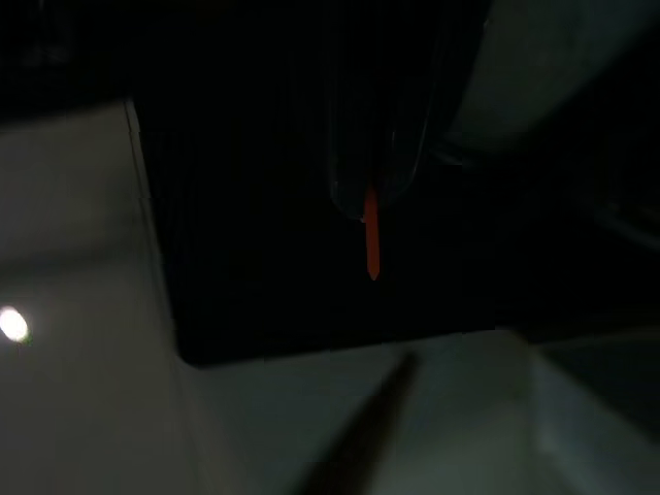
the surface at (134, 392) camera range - 719 millimeters.
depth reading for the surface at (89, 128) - 699 millimeters.
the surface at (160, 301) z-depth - 701 millimeters.
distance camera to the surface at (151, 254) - 697 millimeters.
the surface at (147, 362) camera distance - 712 millimeters.
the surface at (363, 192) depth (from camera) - 90 millimeters.
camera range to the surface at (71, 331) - 727 millimeters.
